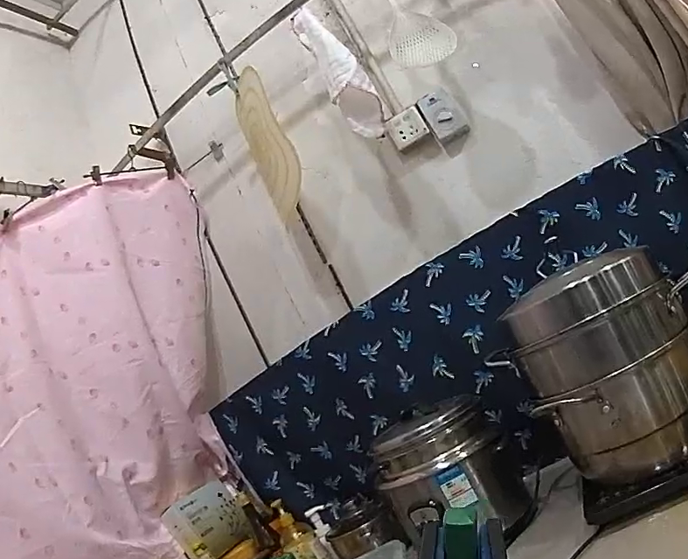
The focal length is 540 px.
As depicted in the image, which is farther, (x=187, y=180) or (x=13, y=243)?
(x=187, y=180)

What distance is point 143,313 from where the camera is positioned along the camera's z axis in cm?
130.3

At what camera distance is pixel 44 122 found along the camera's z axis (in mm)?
1558

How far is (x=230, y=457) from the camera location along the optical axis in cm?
137.8

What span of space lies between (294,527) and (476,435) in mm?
488

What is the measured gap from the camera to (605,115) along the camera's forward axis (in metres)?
1.130

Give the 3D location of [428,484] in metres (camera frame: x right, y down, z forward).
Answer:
(0.138, 0.341, 0.854)

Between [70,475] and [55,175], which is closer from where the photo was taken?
[70,475]

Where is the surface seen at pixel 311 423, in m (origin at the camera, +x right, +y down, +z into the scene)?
(-0.083, 0.343, 1.281)

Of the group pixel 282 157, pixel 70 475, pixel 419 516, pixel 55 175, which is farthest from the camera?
pixel 55 175

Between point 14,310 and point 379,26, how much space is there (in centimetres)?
110.2

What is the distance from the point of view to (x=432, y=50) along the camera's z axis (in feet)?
3.547

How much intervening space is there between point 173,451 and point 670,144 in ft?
4.281

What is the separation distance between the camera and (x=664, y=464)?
643 millimetres

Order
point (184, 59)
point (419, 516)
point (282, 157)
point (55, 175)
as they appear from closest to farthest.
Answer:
point (419, 516)
point (282, 157)
point (55, 175)
point (184, 59)

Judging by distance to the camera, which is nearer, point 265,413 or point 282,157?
point 282,157

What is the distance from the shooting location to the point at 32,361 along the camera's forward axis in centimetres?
103.1

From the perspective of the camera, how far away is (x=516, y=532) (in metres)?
0.833

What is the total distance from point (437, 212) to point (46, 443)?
3.267ft

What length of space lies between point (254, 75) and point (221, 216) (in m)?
0.471

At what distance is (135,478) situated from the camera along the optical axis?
1.113 metres

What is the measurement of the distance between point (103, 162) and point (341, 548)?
1321mm

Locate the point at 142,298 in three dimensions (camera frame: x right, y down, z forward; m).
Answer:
(-0.511, 0.026, 1.312)
